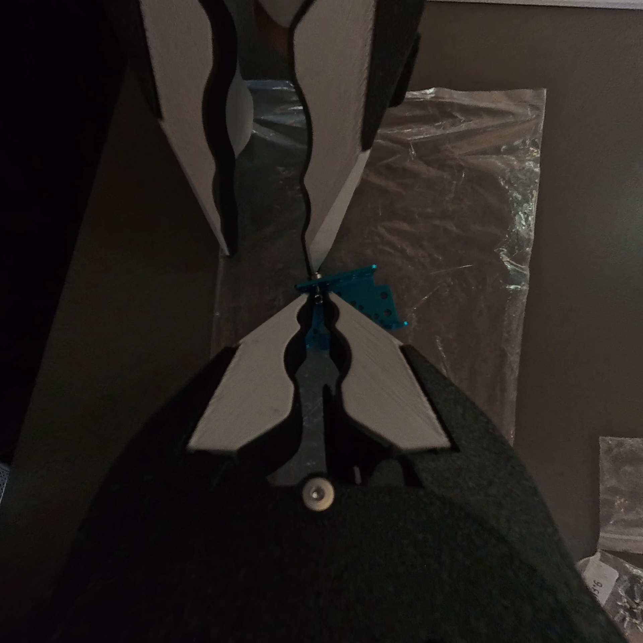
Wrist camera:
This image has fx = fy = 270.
From the viewpoint of this photo, the brown table at (x=591, y=243) is 15 cm away.
The 3D distance between the spot at pixel (x=527, y=172) and the bracket at (x=368, y=295) comes to 11 cm.
The direct distance between the brown table at (x=591, y=243) and the spot at pixel (x=509, y=347) works out to 7 cm.
Measured from the camera, the spot at pixel (x=382, y=80) is 9 cm away.
Measured from the camera, the farther of the spot at pixel (x=180, y=88) and the bracket at (x=368, y=295) is the bracket at (x=368, y=295).
